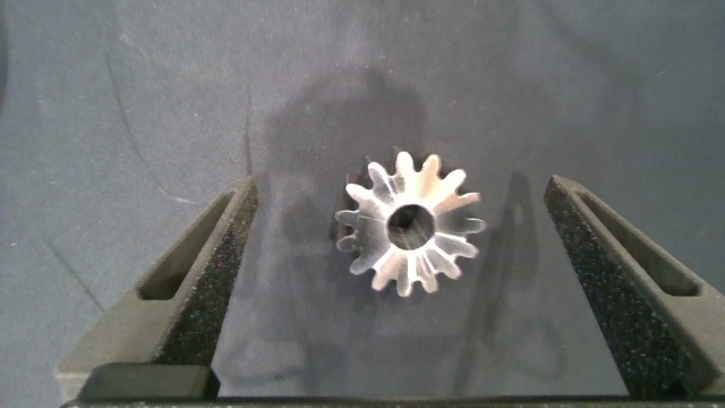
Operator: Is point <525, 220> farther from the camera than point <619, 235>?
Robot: yes
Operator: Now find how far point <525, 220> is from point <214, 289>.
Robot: approx. 12.2 cm
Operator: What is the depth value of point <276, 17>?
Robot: approx. 13.2 cm
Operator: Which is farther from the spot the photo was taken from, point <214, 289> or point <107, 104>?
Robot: point <107, 104>
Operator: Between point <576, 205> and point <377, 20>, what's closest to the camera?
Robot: point <576, 205>
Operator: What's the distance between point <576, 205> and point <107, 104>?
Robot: approx. 16.3 cm
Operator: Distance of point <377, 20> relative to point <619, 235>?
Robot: approx. 10.5 cm
